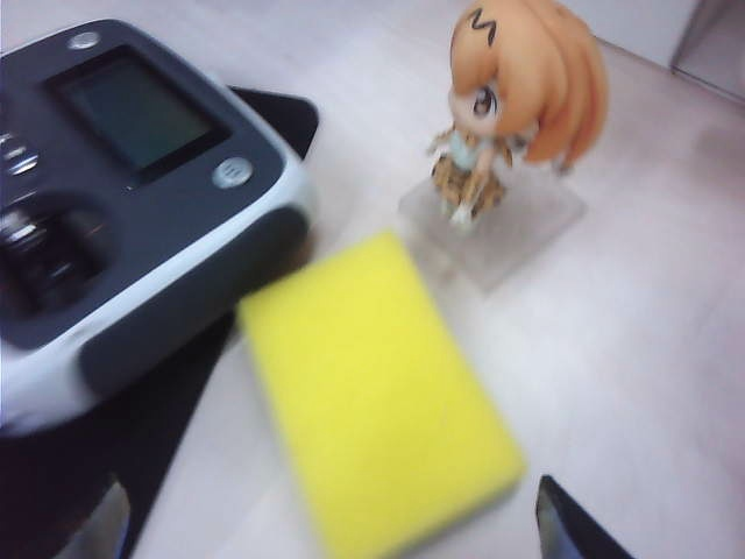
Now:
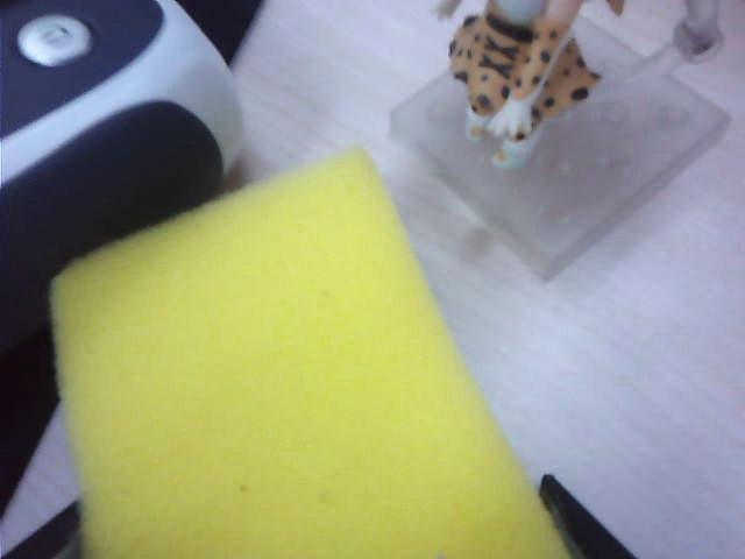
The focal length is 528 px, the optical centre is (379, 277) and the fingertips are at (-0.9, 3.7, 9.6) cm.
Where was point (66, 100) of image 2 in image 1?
[241, 209]
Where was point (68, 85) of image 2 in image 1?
[242, 200]
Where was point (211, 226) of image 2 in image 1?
[318, 274]
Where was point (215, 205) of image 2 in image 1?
[318, 262]
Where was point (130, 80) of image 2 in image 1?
[272, 196]
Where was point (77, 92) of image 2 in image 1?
[246, 204]
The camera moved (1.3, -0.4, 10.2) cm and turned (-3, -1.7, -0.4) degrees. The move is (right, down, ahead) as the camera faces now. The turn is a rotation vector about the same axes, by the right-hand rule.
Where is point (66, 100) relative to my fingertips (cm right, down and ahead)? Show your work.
In image 1: (241, 209)
Lens distortion: small
Without the rotation = (241, 209) rotated by (3, 1.7, 0.4) degrees = (257, 180)
Parallax in x = 257 − 66 = 191 px
Pixels from centre = 257 − 379 = -122 px
Depth = (focal length × move right − pixels from centre × move ahead) / parallax = (528 × 1.3 − (-122) × 10.2) / 191 = (686.4 − (-1244.4)) / 191 = 1930.8 / 191 = 10.1 cm
Right of the camera = (x − centre x) × depth / focal length = (66 − 379) × 10.1 / 528 = -6.0 cm
Down from the camera = (y − centre y) × depth / focal length = (100 − 277) × 10.1 / 528 = -3.4 cm
From the fingertips = (right, down, depth) − fingertips = (-6.0, -3.4, 10.1) − (-0.9, 3.7, 9.6) = (-5.1, -7.1, 0.5) cm
If I closed now, would that point be between the fingertips? no
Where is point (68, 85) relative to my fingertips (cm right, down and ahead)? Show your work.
In image 1: (242, 200)
Lens distortion: small
Without the rotation = (242, 200) rotated by (3, 1.7, 0.4) degrees = (258, 171)
Parallax in x = 258 − 68 = 190 px
Pixels from centre = 258 − 379 = -121 px
Depth = (focal length × move right − pixels from centre × move ahead) / parallax = (528 × 1.3 − (-121) × 10.2) / 190 = (686.4 − (-1234.2)) / 190 = 1920.6 / 190 = 10.1 cm
Right of the camera = (x − centre x) × depth / focal length = (68 − 379) × 10.1 / 528 = -5.9 cm
Down from the camera = (y − centre y) × depth / focal length = (85 − 277) × 10.1 / 528 = -3.7 cm
From the fingertips = (right, down, depth) − fingertips = (-5.9, -3.7, 10.1) − (-0.9, 3.7, 9.6) = (-5.0, -7.4, 0.5) cm
If I closed now, would that point be between the fingertips? no
